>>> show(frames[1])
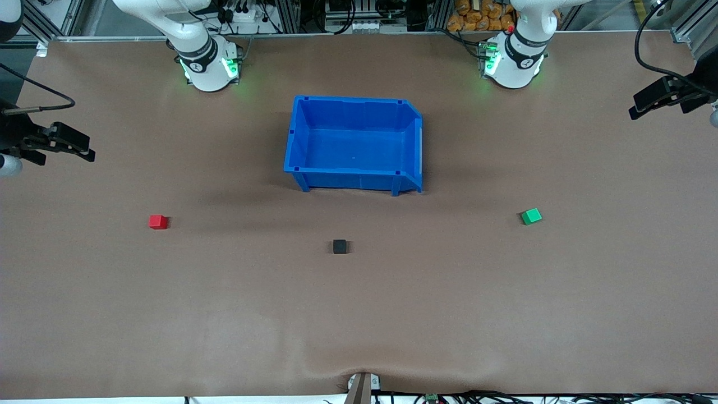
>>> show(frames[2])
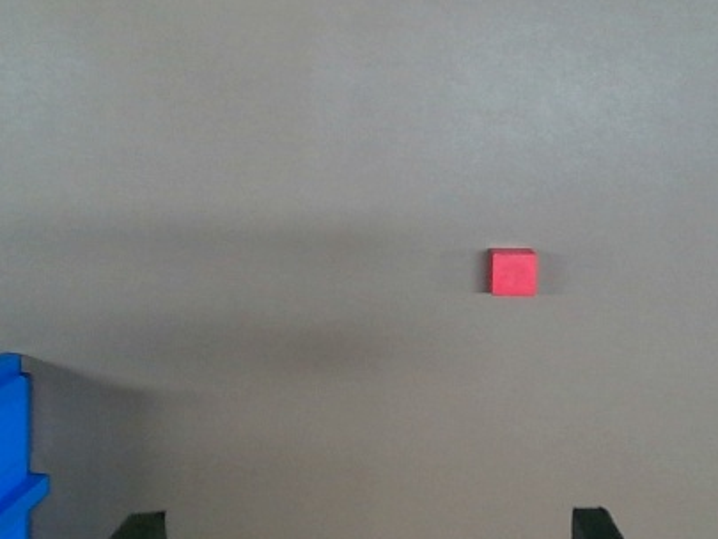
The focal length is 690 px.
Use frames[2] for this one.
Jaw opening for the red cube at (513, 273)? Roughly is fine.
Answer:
4 cm
